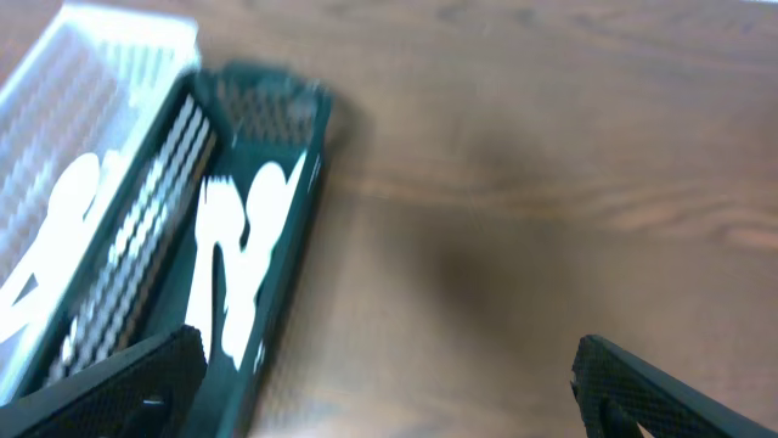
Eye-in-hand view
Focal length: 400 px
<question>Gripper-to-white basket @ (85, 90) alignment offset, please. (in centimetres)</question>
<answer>Left 27.9 cm, up 2.8 cm.</answer>
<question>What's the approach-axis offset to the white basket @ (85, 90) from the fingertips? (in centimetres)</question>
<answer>Approximately 30.3 cm.</answer>
